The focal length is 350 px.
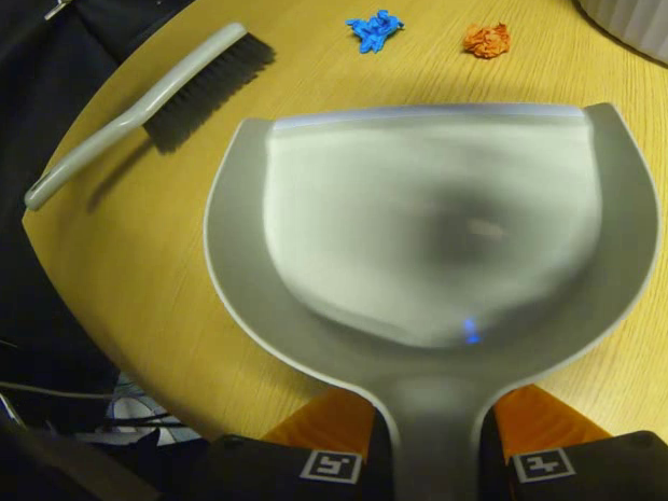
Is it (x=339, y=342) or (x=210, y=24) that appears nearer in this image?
(x=339, y=342)

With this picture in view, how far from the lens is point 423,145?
170 millimetres

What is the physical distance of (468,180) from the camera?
6.42 inches

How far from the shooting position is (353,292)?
0.569 ft

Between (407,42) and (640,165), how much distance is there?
0.733 ft

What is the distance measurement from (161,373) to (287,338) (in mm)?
162

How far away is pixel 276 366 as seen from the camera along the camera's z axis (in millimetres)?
197

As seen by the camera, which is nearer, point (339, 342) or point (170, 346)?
point (339, 342)

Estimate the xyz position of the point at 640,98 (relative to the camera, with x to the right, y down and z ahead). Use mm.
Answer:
(216, -126, 153)

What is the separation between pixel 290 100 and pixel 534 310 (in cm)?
24.6

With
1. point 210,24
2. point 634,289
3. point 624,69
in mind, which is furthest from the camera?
point 210,24

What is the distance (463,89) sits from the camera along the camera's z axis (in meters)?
0.206

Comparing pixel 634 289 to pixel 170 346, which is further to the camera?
pixel 170 346

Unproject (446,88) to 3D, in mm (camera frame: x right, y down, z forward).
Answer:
(75, -131, 211)

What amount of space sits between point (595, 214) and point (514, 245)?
4.7 centimetres

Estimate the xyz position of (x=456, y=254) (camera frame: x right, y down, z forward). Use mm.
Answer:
(59, 3, 161)

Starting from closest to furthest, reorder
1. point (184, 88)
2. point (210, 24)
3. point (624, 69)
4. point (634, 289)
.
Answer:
point (634, 289) < point (624, 69) < point (184, 88) < point (210, 24)

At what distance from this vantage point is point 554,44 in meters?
0.191

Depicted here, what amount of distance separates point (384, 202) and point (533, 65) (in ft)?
0.578

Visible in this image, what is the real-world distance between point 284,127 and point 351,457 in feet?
0.616

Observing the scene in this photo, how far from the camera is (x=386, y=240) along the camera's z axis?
17.4 centimetres

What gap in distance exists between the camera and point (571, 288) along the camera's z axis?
13.1 centimetres

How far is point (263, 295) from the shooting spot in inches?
6.44
